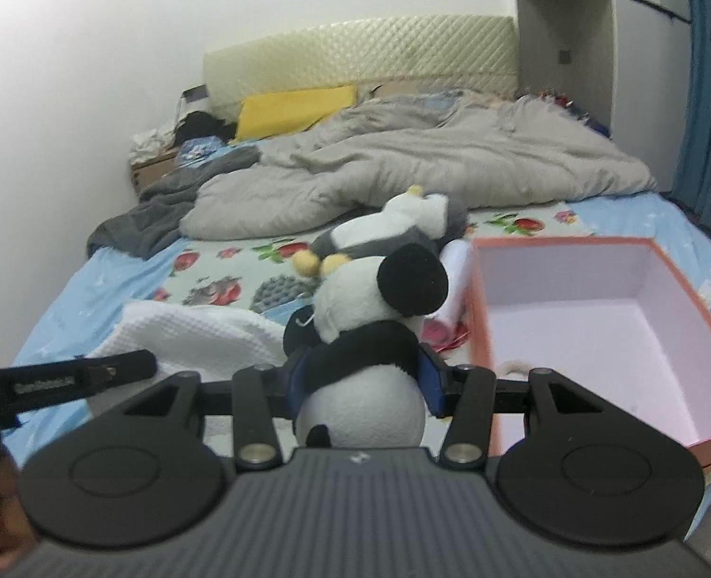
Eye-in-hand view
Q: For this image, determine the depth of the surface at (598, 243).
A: 422 mm
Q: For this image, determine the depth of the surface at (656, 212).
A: 648 mm
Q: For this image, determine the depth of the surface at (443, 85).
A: 1673 mm
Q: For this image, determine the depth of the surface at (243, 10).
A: 1471 mm
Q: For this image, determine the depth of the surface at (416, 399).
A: 118 mm
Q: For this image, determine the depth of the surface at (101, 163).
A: 1412 mm
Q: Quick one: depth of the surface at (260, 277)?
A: 649 mm
